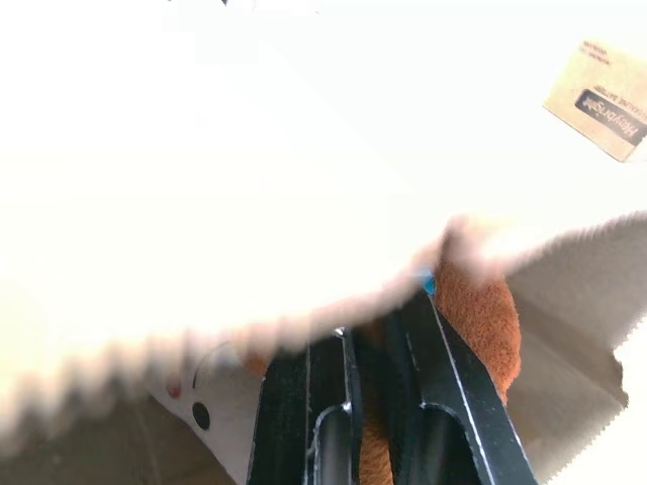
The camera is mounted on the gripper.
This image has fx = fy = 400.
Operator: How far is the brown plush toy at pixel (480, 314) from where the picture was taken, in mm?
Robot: 87 millimeters
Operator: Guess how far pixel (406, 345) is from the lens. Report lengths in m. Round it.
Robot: 0.07 meters
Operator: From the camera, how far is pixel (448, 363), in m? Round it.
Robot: 0.07 meters
